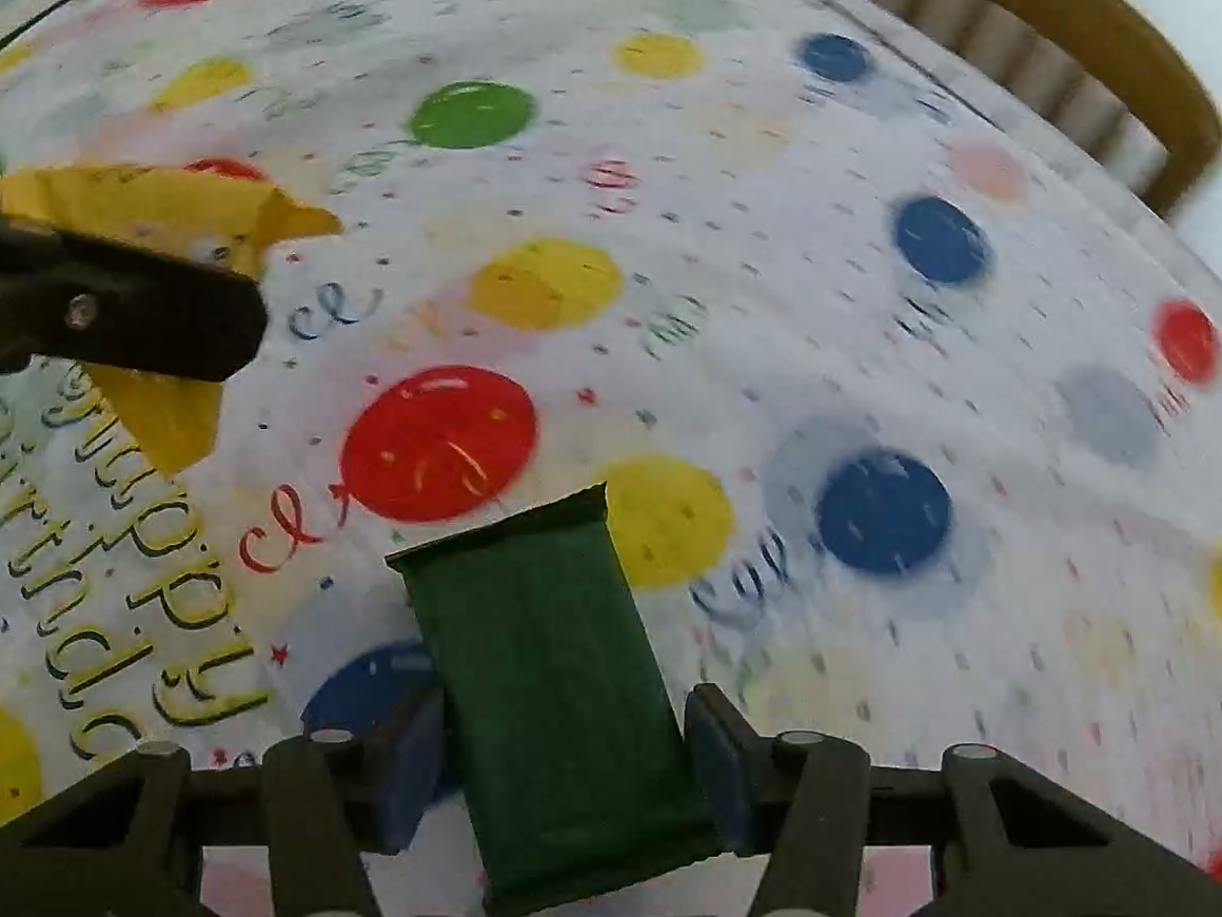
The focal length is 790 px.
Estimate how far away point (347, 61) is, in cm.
27.4
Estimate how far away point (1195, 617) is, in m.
0.195
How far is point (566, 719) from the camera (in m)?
0.131
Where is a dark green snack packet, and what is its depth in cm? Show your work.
Position in the image: (583, 791)
Edge pixels: (454, 737), (659, 670)
Size in the image = √((659 − 454)² + (737 − 670)²) = 216 px
Actual size ≈ 3.7 cm
Depth = focal length × actual size ÷ size in the image = 790 × 3.7 ÷ 216 = 13.5 cm
